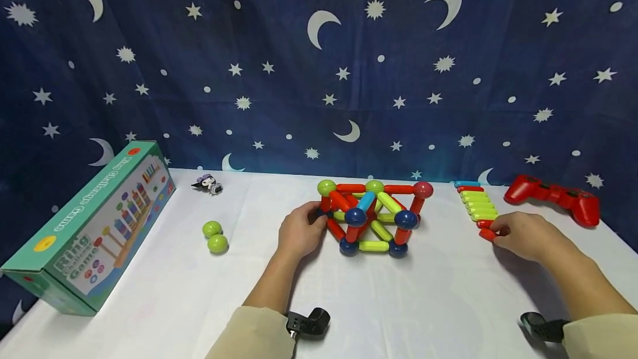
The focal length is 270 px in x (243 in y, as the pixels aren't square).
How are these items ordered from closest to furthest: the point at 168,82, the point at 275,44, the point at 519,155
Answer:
the point at 275,44
the point at 168,82
the point at 519,155

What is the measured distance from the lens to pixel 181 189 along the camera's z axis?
622mm

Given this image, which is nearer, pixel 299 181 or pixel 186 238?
pixel 186 238

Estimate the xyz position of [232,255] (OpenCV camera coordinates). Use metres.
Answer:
(-0.157, 0.153, 0.491)

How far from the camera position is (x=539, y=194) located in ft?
1.997

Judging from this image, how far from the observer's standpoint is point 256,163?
68.8 cm

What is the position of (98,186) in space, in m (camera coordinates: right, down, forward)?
(-0.358, 0.013, 0.421)

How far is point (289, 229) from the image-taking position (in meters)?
0.462

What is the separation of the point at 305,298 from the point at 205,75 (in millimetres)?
503

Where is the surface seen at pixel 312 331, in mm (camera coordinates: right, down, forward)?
(-9, 222, 369)

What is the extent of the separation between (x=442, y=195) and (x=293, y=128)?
1.252 ft

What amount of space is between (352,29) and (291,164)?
0.350 metres

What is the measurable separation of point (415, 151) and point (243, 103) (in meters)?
0.411

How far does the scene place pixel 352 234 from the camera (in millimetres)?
466

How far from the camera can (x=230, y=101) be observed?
1.902 ft

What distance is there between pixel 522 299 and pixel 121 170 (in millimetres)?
697

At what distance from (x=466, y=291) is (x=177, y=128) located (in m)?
0.682

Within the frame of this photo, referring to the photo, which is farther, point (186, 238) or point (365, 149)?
point (365, 149)

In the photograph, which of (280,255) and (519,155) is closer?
(280,255)

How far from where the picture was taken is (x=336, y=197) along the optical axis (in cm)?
47.0

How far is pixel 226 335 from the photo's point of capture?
332mm

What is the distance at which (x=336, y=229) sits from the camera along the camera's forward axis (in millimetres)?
525

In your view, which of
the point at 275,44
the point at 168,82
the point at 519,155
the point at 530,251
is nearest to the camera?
the point at 530,251
